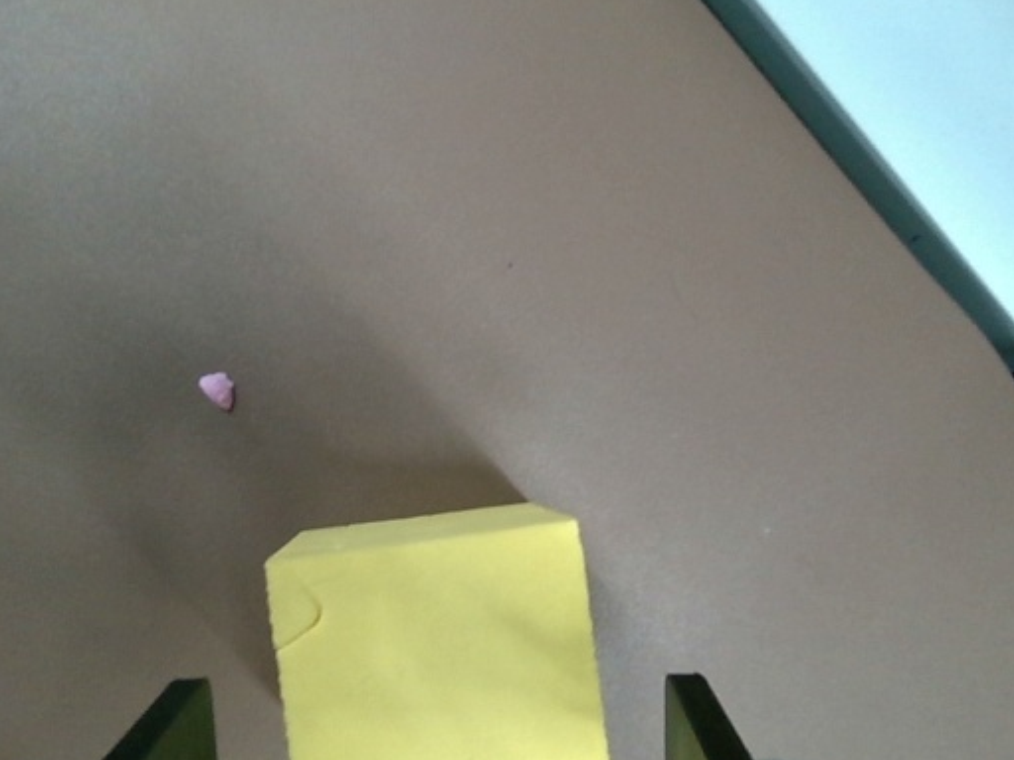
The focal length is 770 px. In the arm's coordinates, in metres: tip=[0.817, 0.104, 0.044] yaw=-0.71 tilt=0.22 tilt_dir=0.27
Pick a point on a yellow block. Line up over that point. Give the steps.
Yellow block: pixel (438, 705)
Going straight down, the gripper lands at: (441, 685)
Gap right in the image ≈ -0.002 m
Gap up in the image ≈ -0.001 m
Image right, in the arm's axes = (cos(yaw), sin(yaw)) = (cos(-0.71), sin(-0.71)) = (0.758, -0.652)
Image up, in the arm's axes = (-sin(yaw), cos(yaw)) = (0.652, 0.758)
Move = gap right × image right + gap up × image up = -0.002 × (0.758, -0.652) + (-0.001) × (0.652, 0.758) = (-0.002, 0.001) m
New position = tip + move = (0.817, 0.104) + (-0.002, 0.001) = (0.815, 0.105) m
Length of the move = √((-0.002)² + 0.001²) = 0.002 m
Lined up already (within 0.02 m)? 0.002 < 0.02, so yes
